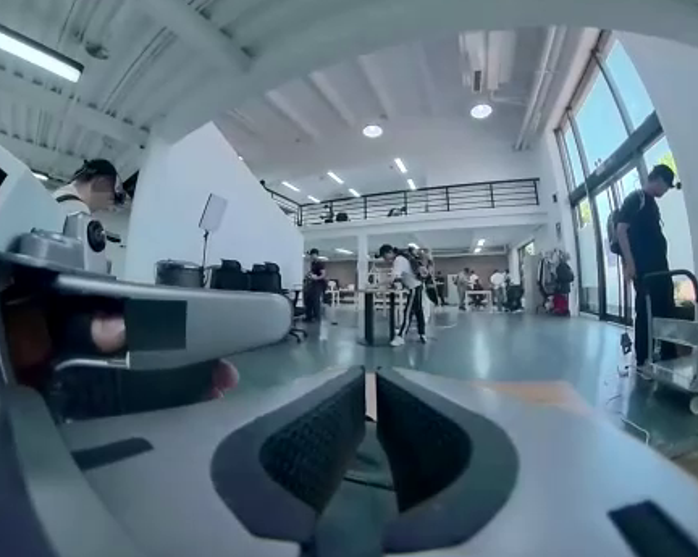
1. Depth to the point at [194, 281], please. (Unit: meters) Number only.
2.865
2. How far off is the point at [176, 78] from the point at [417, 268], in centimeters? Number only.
345.3
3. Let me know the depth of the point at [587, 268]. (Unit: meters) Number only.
3.666
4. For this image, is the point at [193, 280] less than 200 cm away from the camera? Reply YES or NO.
NO
